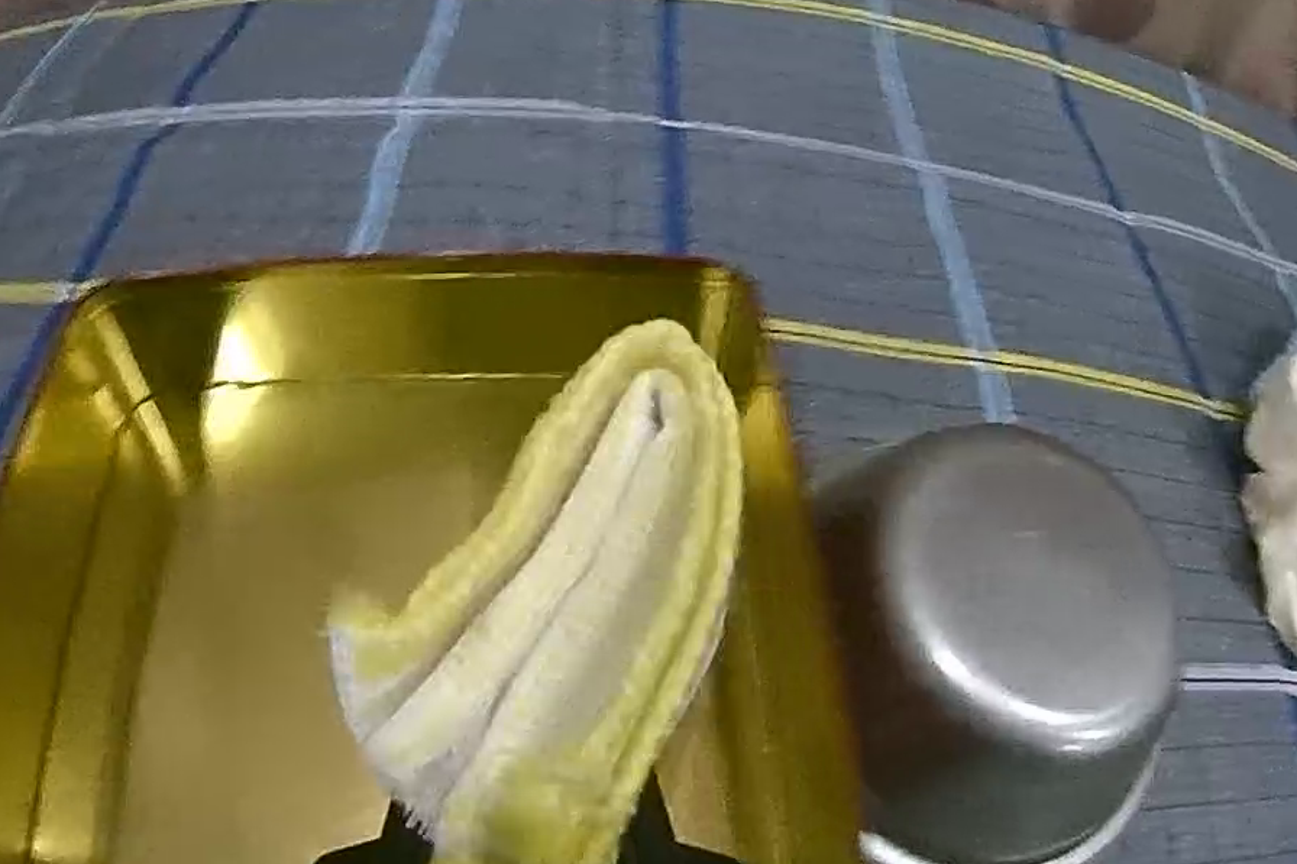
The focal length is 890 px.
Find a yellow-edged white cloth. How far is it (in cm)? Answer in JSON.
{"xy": [518, 698], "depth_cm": 9.1}
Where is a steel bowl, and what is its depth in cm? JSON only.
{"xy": [1000, 592], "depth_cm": 17.1}
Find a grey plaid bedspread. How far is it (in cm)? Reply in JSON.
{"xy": [976, 214], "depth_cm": 29.7}
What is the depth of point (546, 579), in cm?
9.5
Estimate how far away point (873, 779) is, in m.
0.181
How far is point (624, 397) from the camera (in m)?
0.104
